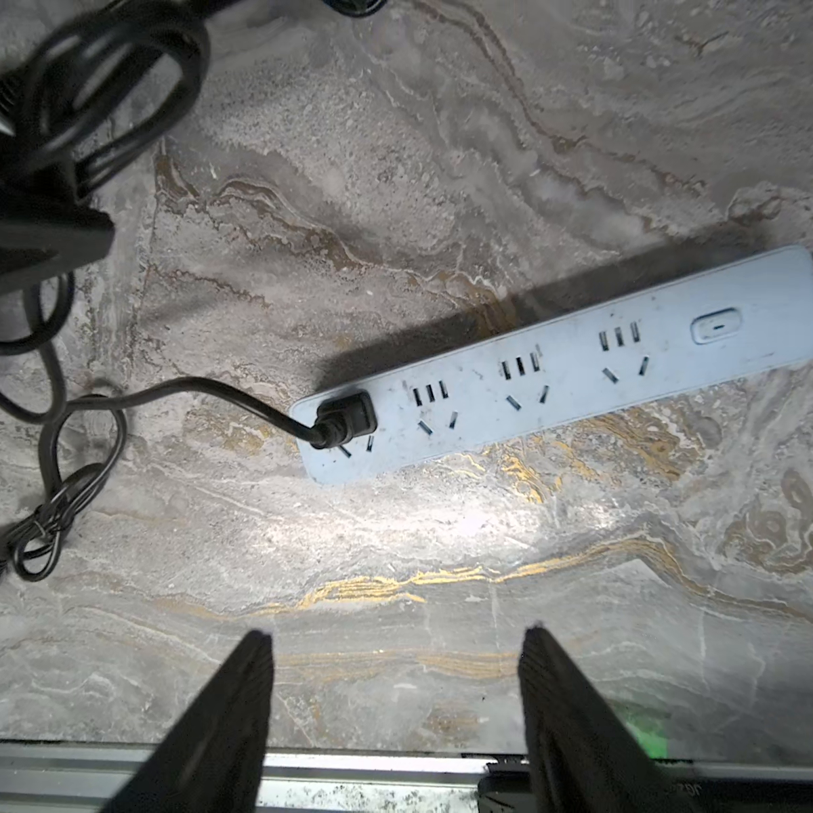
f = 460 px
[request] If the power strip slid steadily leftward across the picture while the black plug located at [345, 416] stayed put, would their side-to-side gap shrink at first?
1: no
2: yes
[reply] 2
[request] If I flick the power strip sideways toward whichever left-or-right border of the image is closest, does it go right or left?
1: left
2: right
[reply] 2
